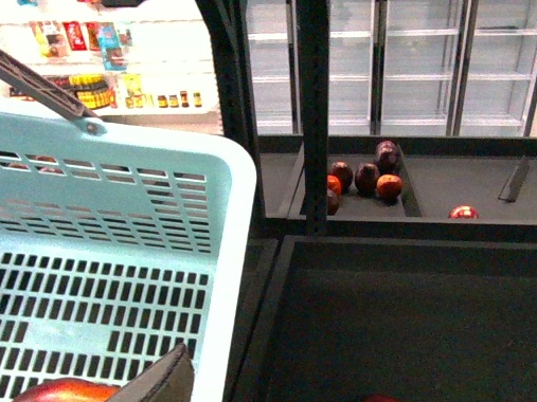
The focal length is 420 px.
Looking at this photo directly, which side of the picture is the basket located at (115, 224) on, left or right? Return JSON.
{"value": "left"}
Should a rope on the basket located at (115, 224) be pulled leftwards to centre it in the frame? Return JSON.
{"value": "no"}
